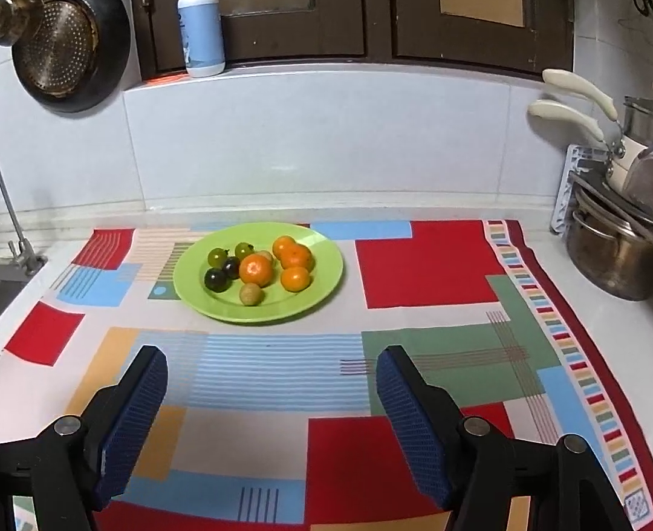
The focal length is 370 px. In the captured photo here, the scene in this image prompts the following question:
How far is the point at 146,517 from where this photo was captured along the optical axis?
212 mm

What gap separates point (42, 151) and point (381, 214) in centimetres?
58.2

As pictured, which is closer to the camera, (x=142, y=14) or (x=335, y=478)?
(x=335, y=478)

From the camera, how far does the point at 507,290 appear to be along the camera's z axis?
45.3 cm

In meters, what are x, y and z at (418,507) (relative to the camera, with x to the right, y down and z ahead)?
(0.076, 0.183, 0.235)

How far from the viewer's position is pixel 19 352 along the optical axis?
322mm

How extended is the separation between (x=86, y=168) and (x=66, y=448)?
59.4 centimetres

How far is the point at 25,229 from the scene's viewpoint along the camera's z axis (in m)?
0.543

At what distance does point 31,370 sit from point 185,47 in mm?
470

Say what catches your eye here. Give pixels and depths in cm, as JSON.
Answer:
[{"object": "green plate", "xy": [315, 294], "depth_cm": 42.4}, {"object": "small tan fruit", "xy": [250, 297], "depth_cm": 41.6}]

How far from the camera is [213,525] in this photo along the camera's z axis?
0.216 metres

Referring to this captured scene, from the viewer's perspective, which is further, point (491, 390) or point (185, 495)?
point (491, 390)

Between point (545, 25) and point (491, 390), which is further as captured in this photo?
point (545, 25)

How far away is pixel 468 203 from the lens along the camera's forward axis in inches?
22.21

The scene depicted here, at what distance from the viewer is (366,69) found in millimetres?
464

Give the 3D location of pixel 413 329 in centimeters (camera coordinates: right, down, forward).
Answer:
(9.6, 7.0, 39.9)

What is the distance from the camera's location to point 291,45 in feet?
1.600

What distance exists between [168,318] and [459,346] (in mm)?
331
